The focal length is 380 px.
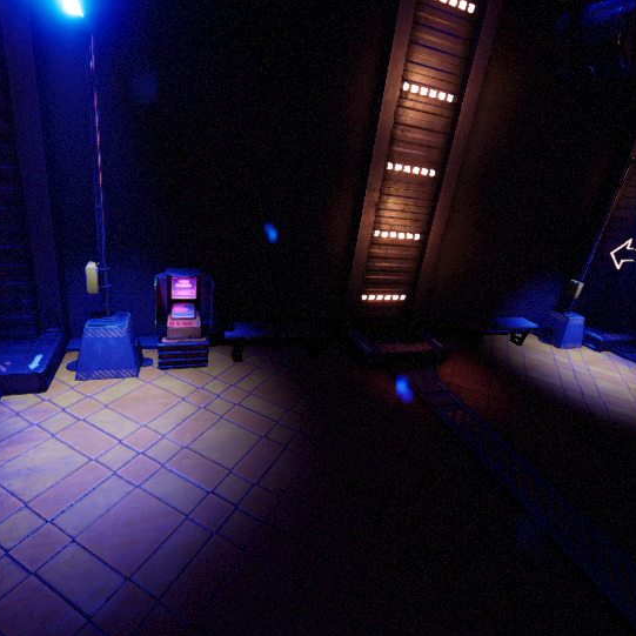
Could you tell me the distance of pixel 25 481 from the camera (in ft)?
17.1

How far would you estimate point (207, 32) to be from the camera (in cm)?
676

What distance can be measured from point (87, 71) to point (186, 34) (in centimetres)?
204

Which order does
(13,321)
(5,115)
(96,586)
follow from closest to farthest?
1. (96,586)
2. (5,115)
3. (13,321)

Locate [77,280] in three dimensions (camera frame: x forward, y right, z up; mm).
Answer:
(7905, -4978, 806)

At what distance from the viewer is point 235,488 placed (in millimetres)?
5546

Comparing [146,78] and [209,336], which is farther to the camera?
[209,336]

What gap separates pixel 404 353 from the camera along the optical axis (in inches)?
362

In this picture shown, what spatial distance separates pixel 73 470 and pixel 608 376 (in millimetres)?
12703

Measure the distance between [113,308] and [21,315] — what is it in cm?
159

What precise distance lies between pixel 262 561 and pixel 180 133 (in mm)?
7373

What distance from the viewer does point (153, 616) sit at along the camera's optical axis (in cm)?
403

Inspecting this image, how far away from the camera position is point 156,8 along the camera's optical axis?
21.0ft

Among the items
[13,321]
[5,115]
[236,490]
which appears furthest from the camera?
[13,321]

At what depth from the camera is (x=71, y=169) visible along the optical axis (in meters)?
7.04

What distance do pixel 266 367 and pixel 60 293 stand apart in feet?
14.3

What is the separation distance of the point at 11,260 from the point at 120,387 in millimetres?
3165

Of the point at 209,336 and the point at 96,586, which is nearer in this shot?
the point at 96,586

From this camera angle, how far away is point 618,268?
1291 centimetres

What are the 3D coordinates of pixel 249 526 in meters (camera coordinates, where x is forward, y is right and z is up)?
(5.05, -0.87, -2.68)

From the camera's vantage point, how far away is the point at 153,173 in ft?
24.6

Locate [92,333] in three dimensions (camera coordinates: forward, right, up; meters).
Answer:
(7.10, -4.16, -0.26)

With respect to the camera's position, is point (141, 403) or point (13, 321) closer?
point (141, 403)
